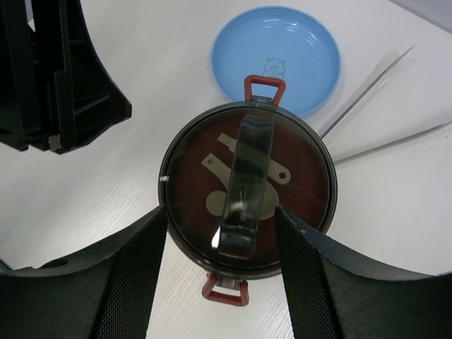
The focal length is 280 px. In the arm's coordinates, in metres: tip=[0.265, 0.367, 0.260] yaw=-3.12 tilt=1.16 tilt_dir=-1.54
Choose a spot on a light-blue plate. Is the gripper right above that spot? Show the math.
Light-blue plate: at (280, 42)
Going straight down, the gripper lands at: (219, 216)
Error right in the picture ≈ 0.093 m
Error up in the picture ≈ 0.307 m
Picture right, in the arm's axes = (cos(yaw), sin(yaw)) = (cos(-3.12), sin(-3.12)) = (-1.000, -0.022)
Picture up, in the arm's axes = (-sin(yaw), cos(yaw)) = (0.022, -1.000)
Move = error right × picture right + error up × picture up = 0.093 × (-1.000, -0.022) + 0.307 × (0.022, -1.000) = (-0.086, -0.309) m
Target = tip + move = (0.265, 0.367) + (-0.086, -0.309) = (0.179, 0.058) m
Length of the move = √((-0.086)² + (-0.309)²) = 0.321 m
Lined up (within 0.02 m)? 0.321 ≥ 0.02, so no
